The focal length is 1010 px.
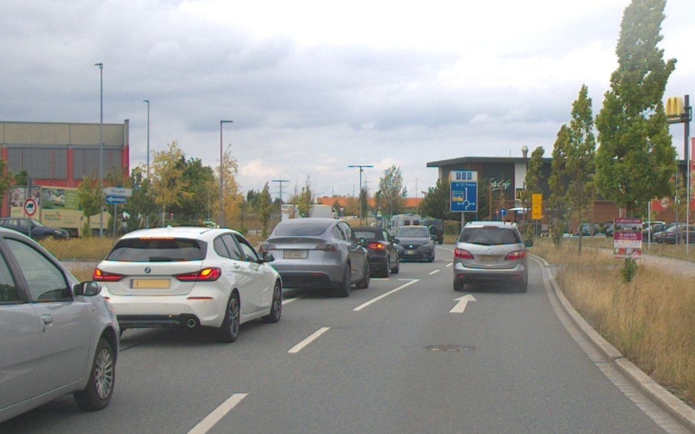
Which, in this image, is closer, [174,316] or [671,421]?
[671,421]

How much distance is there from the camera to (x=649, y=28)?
21289 mm

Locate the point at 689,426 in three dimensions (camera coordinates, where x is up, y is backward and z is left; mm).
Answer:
(-1560, -7663, -2671)

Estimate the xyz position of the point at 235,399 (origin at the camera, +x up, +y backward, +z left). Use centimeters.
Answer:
(-152, -894, 98)

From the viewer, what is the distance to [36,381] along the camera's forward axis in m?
6.97

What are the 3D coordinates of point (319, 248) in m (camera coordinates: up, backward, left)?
(-0.63, -20.75, 0.57)

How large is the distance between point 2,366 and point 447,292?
17128 millimetres

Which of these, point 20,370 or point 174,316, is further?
point 174,316

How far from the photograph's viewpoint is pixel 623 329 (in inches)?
483

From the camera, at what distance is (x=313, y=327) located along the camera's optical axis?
15.1 metres

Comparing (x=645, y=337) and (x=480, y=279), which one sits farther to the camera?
(x=480, y=279)

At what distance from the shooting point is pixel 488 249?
22.5 metres

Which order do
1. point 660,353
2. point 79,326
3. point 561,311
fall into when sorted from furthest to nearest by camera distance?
point 561,311 > point 660,353 > point 79,326

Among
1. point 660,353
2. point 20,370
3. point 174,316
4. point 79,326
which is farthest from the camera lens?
point 174,316

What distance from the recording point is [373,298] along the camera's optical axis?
21.2m

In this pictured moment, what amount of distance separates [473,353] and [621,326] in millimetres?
2025

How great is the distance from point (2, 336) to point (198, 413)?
2.28 metres

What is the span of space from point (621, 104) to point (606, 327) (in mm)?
8502

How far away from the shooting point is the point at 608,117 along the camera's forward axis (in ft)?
70.0

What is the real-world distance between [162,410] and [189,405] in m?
0.27

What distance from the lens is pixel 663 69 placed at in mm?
21213

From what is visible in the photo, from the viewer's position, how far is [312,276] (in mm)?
20548

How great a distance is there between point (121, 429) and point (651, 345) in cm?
624
